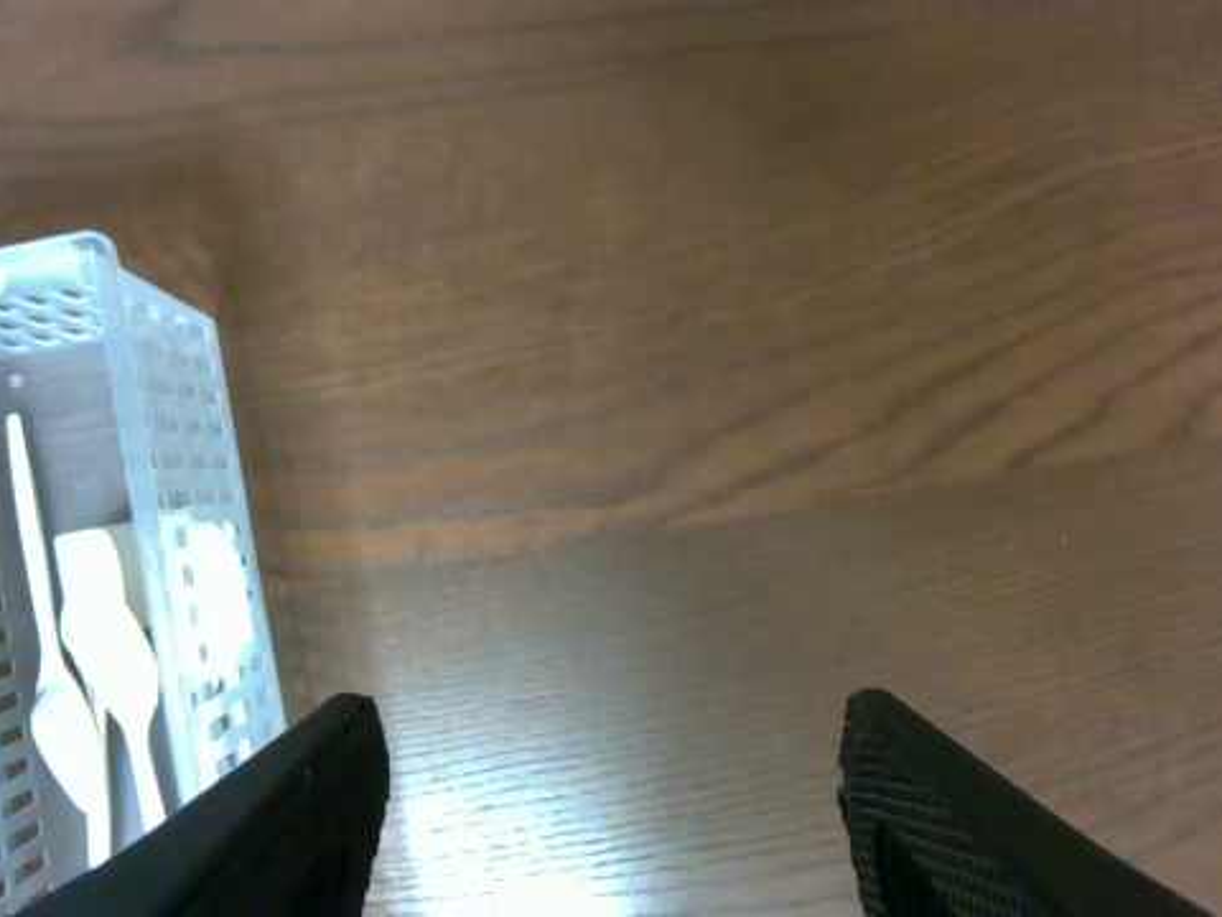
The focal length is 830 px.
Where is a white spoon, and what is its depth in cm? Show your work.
Pixel: (105, 638)
Edge pixels: (68, 536), (162, 800)
Span in the image = sqrt((162 - 68)**2 + (800 - 536)**2) = 280 px
True span ~ 11.8 cm
Depth = focal length * true span / span in the image = 830 * 11.8 / 280 = 35.0 cm
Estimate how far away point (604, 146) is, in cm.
35.1
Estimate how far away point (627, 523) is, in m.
0.348
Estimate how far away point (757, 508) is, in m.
0.347
